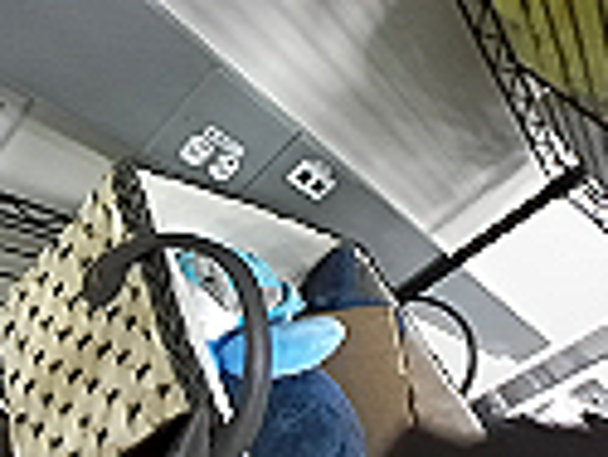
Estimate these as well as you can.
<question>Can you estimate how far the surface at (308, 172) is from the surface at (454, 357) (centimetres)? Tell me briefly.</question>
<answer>I get 105.3 centimetres.</answer>
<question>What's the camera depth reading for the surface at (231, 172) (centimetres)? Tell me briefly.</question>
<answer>I'd estimate 49.1 centimetres.</answer>
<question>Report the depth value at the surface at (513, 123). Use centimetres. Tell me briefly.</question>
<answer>Its depth is about 68.5 centimetres.</answer>
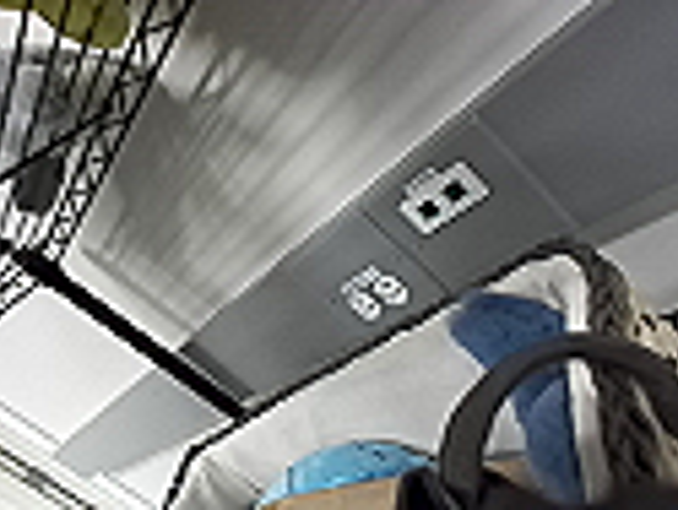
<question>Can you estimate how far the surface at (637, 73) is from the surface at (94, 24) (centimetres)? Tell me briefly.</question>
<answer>I get 32.5 centimetres.</answer>
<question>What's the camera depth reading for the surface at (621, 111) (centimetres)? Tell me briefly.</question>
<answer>I'd estimate 27.0 centimetres.</answer>
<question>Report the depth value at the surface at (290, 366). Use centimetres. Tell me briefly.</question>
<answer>Its depth is about 60.4 centimetres.</answer>
